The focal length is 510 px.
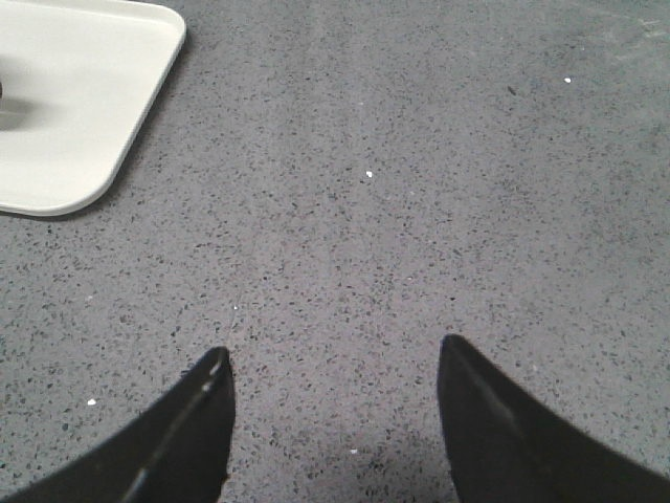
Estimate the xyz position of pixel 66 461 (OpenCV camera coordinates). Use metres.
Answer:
(-0.118, 0.099, 0.231)

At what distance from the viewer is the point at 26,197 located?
31.5 centimetres

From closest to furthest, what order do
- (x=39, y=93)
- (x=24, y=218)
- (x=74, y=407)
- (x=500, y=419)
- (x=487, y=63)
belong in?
(x=500, y=419) < (x=74, y=407) < (x=24, y=218) < (x=39, y=93) < (x=487, y=63)

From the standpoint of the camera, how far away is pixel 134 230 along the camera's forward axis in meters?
0.308

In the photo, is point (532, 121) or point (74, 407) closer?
point (74, 407)

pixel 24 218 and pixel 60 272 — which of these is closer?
pixel 60 272

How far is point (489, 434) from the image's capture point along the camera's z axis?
0.275ft

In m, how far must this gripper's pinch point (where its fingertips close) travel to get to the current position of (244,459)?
0.145

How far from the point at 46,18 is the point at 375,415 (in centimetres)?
40.9

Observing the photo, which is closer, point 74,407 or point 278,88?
point 74,407

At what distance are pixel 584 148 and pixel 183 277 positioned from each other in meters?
0.296

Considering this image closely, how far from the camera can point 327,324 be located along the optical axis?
28.0cm

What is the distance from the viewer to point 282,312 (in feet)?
0.926

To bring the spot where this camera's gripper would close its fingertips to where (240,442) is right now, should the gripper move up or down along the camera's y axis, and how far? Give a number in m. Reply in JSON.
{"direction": "down", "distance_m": 0.062}

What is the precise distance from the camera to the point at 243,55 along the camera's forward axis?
41.9 centimetres

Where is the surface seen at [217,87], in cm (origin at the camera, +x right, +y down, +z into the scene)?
(-8.7, -11.5, 39.2)

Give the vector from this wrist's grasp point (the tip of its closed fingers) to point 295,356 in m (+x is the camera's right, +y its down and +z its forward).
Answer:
(-0.022, 0.029, 0.151)

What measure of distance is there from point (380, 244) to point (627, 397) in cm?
15.2

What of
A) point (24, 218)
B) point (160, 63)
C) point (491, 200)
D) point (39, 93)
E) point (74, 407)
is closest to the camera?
point (74, 407)

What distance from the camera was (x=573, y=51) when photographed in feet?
1.494

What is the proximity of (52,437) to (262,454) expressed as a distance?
9.5 cm

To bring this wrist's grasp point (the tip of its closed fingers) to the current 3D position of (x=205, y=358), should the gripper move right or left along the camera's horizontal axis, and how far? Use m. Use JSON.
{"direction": "left", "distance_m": 0.029}

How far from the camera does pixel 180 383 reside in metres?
0.095

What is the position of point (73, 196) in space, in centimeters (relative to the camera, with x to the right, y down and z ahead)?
(-15.8, -2.6, 31.8)

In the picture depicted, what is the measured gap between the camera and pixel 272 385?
25.8 cm

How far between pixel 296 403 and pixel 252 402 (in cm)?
2.1

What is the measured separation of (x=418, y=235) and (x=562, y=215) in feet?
0.326
